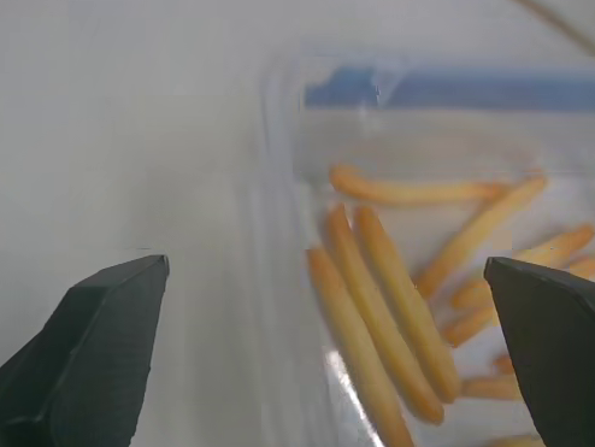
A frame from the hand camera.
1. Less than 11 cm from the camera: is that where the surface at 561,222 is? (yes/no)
No
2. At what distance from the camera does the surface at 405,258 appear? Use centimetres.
18.0 cm
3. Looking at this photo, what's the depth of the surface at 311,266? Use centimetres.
16.4 cm
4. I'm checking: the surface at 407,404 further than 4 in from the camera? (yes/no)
Yes
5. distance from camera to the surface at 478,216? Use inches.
7.6 in
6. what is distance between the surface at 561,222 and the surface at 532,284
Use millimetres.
138 mm
